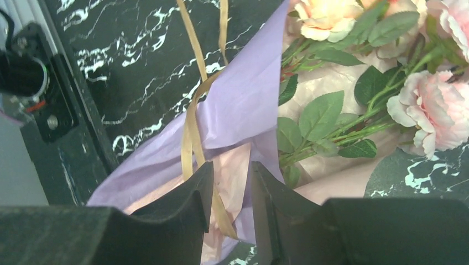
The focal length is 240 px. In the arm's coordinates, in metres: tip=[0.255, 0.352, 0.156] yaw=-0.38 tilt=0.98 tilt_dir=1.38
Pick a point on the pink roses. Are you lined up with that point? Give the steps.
Pink roses: pixel (426, 105)
Where the gripper would land if lowered straight down: (264, 159)
Offset right in the image ~ 0.141 m
Offset up in the image ~ 0.044 m
Image right, in the arm's axes = (cos(yaw), sin(yaw)) = (cos(-0.38), sin(-0.38)) = (0.929, -0.371)
Image up, in the arm's axes = (-sin(yaw), cos(yaw)) = (0.371, 0.929)
Move = offset right * image right + offset up * image up = 0.141 * (0.929, -0.371) + 0.044 * (0.371, 0.929) = (0.147, -0.011) m
New position = tip + move = (0.255, 0.352) + (0.147, -0.011) = (0.402, 0.341) m
Length of the move = sqrt(0.147**2 + (-0.011)**2) = 0.147 m
Lined up (within 0.02 m)? 0.147 >= 0.02, so no
